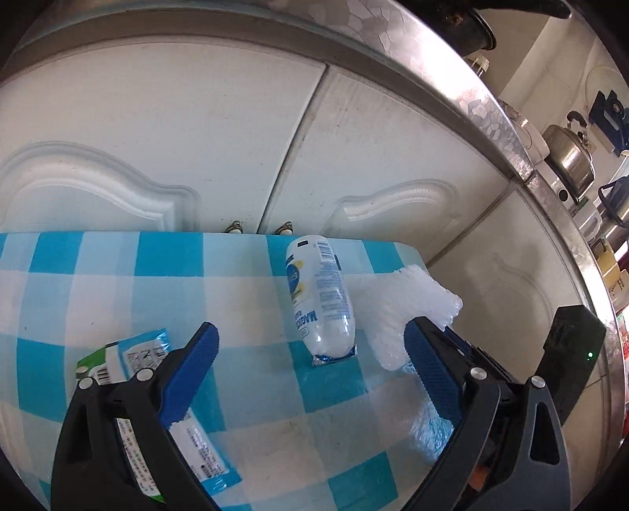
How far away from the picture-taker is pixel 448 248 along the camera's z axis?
0.453 m

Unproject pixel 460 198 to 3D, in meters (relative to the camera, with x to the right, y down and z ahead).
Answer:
(0.227, -0.088, 0.306)

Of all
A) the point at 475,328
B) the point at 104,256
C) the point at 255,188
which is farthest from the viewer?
the point at 475,328

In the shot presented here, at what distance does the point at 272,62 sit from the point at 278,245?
0.147 m

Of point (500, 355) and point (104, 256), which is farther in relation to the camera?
point (500, 355)

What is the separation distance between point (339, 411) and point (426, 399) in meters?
0.097

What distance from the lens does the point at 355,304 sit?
209 millimetres

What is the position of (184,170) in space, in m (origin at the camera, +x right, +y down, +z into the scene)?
(-0.091, -0.063, 0.149)

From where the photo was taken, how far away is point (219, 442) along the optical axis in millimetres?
103

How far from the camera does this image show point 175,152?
13.4 cm

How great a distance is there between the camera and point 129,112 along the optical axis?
94mm

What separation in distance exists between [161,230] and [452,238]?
488 mm

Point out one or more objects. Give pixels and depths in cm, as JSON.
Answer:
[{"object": "bottle", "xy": [320, 299], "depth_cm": 14.9}]

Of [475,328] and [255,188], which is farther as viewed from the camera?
[475,328]

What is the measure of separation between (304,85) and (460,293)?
1.573 ft

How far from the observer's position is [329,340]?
13.9cm

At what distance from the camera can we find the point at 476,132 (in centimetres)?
17.7

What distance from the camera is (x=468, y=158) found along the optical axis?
22.8cm
